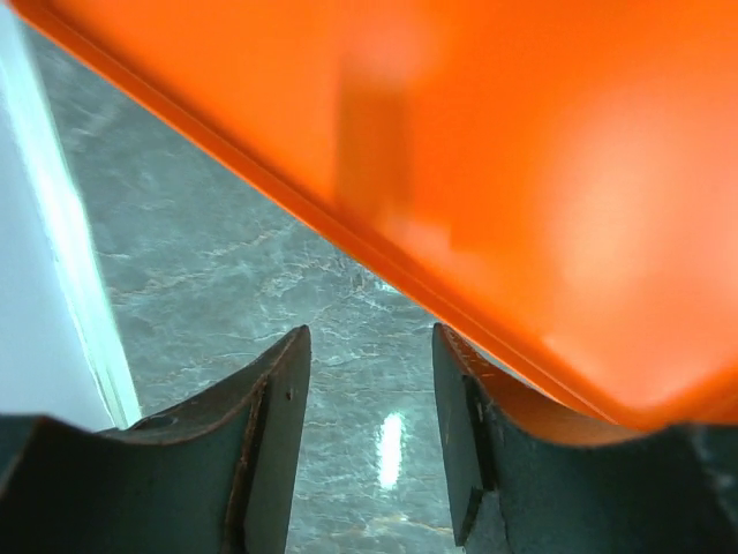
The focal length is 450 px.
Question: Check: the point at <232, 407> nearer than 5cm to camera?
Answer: no

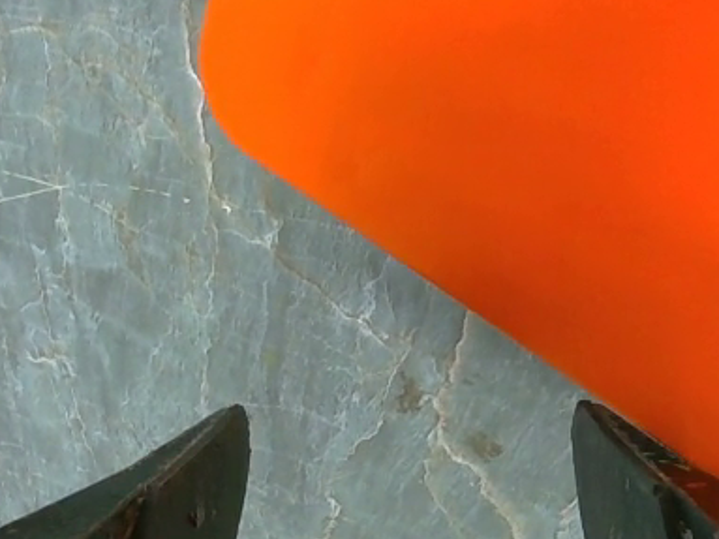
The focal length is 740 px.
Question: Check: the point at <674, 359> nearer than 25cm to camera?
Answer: yes

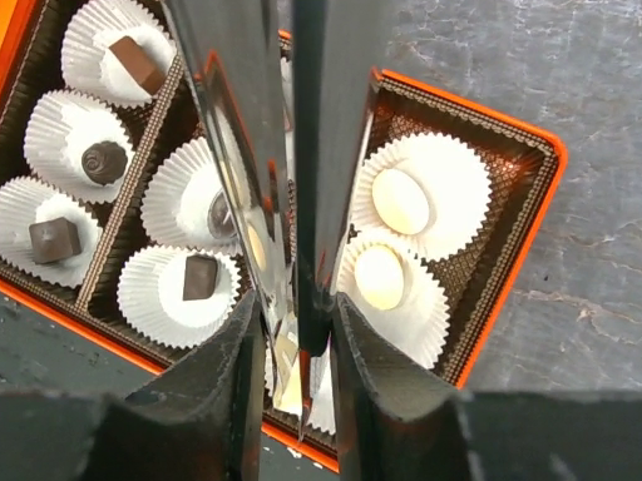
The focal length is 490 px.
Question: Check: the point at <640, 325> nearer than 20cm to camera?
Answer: no

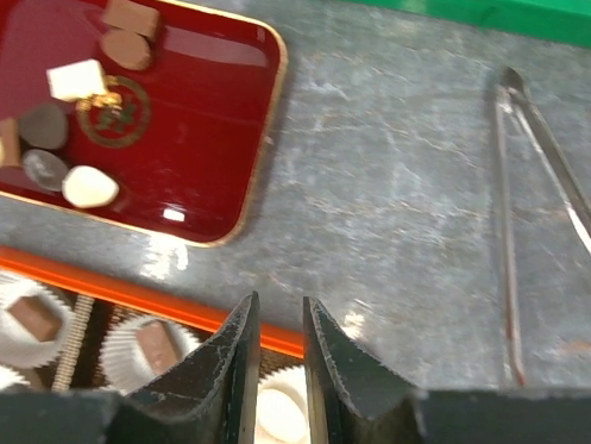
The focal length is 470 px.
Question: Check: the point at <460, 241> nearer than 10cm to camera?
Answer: no

